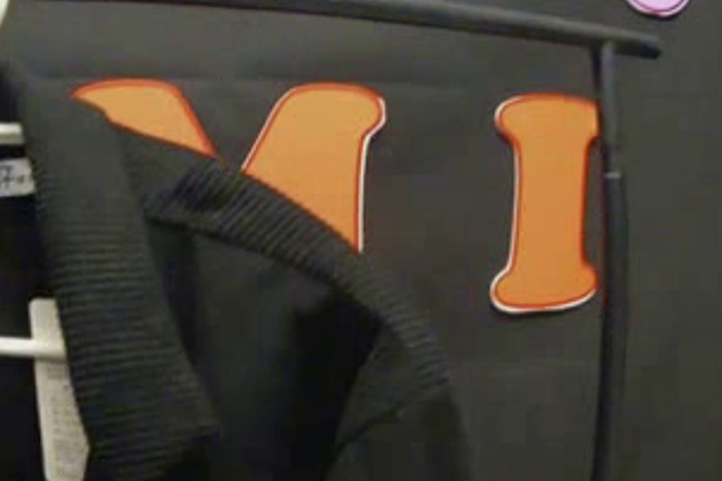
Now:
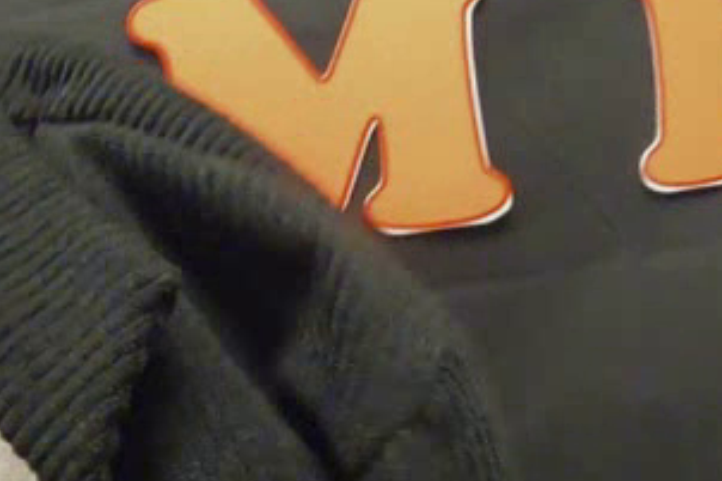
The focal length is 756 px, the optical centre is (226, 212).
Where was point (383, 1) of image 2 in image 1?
[295, 120]
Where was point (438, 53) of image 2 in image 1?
[334, 171]
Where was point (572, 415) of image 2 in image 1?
out of view
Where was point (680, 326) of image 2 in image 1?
[511, 426]
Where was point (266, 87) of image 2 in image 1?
hidden
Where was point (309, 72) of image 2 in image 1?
hidden
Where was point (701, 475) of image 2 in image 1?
out of view
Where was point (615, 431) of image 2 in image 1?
out of view
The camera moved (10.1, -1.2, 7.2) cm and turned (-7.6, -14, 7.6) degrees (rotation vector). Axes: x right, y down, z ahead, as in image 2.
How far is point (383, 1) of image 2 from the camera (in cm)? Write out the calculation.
In image 1: (295, 120)
Lens distortion: too large to triangulate
Depth by eye ~ 76.8 cm
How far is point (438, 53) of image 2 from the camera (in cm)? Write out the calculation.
In image 1: (334, 171)
Lens distortion: too large to triangulate
Depth by eye ~ 77.1 cm
